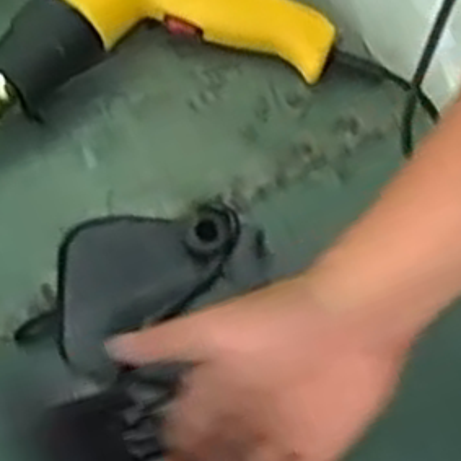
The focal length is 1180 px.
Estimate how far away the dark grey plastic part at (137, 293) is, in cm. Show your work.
Edges: (67, 365), (232, 208)
Physical size: about 15.4 cm
Apparent size = sqrt((232 - 67)^2 + (365 - 208)^2) = 228 px
Depth = focal length * physical size / apparent size = 1180 * 15.4 / 228 = 79.7 cm
